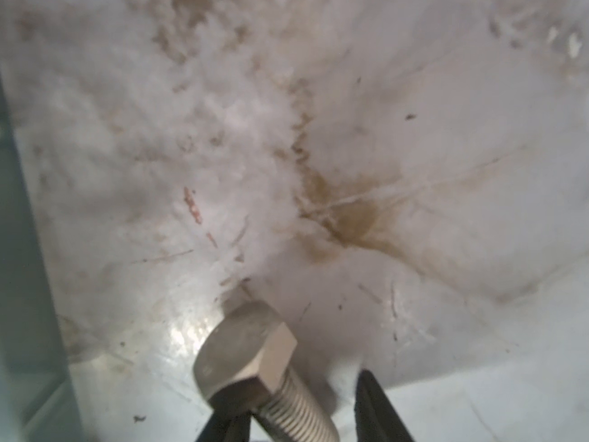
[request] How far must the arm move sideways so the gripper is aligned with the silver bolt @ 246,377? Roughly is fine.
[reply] 13mm to the left
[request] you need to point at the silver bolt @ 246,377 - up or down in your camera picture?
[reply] up
